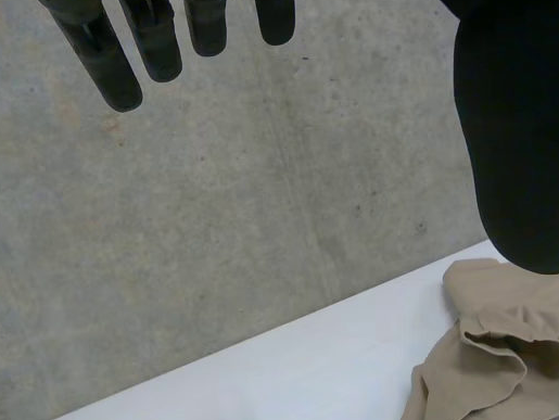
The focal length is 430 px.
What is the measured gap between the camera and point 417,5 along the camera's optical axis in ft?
2.436

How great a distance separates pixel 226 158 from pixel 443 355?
1.405 feet

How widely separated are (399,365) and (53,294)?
526 mm

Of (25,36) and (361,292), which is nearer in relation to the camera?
(25,36)

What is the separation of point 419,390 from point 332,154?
409 millimetres

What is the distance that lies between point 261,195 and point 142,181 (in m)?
0.190

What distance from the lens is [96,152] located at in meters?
0.645

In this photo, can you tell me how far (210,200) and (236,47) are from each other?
24.9 cm

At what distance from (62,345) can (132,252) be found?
0.592 ft

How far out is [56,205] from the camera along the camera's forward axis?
0.642m

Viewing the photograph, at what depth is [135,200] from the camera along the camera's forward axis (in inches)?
26.32

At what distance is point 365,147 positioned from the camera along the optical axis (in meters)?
0.754

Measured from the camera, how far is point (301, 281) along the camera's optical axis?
757 millimetres

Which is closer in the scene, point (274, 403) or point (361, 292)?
point (274, 403)

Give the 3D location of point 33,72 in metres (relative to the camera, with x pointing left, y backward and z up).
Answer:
(0.352, -0.611, 0.198)

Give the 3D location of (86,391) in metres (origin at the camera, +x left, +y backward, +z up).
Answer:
(0.309, -0.688, -0.290)

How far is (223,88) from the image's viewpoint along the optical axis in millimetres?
679

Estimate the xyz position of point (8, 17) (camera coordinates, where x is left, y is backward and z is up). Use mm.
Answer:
(378, -595, 268)

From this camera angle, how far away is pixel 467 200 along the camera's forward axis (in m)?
0.822

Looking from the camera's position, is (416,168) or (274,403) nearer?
(274,403)

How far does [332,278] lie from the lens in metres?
0.772
